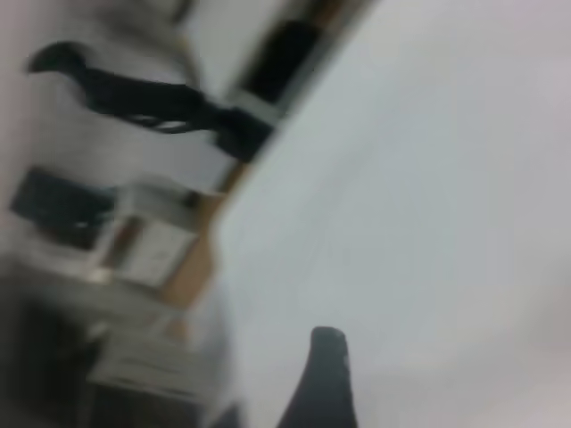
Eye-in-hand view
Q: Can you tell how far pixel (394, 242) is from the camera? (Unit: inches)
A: 17.7in
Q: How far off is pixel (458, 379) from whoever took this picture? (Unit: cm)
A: 34.2cm
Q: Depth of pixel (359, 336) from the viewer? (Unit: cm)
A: 43.9cm
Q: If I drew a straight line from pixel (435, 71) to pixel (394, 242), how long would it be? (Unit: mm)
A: 173mm
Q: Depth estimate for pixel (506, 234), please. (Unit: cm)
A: 36.1cm
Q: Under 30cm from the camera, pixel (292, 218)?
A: No
